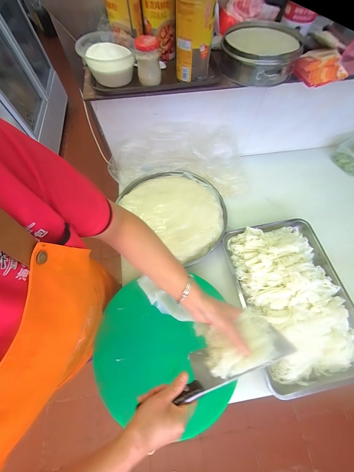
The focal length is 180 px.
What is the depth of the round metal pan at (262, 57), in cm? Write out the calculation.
Edge pixels: (220, 54), (302, 53)
Real span ≈ 24.5 cm
Span in pixels = sqrt((302 - 220)^2 + (54 - 53)^2) = 82 px
Depth = focal length * real span / span in pixels = 180 * 24.5 / 82 = 53.8 cm
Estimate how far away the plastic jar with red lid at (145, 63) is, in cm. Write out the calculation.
Edge pixels: (145, 35), (150, 86)
Real span ≈ 14.4 cm
Span in pixels = sqrt((150 - 145)^2 + (86 - 35)^2) = 51 px
Depth = focal length * real span / span in pixels = 180 * 14.4 / 51 = 50.8 cm
